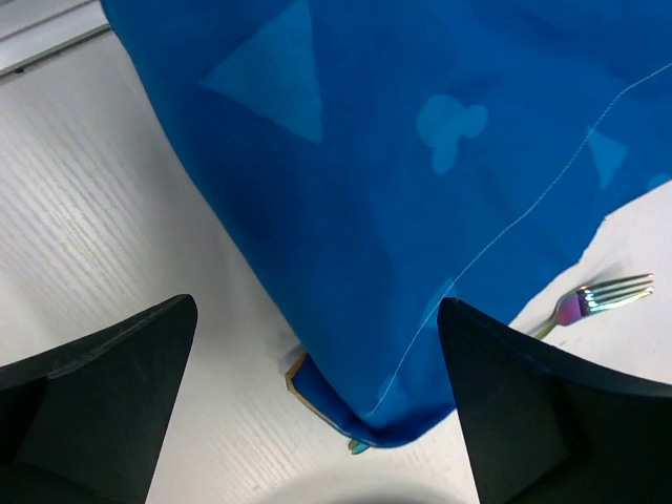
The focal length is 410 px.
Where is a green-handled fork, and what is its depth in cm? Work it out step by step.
Location: (584, 301)
Edge pixels: (585, 285), (596, 313)
Span in pixels = √((596 − 585)² + (313 − 285)²) = 30 px
Real span ≈ 2.0 cm
Distance = focal length × real span ÷ span in pixels = 410 × 2.0 ÷ 30 = 27.3 cm
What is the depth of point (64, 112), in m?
0.157
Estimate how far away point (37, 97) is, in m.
0.154
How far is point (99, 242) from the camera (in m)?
0.173
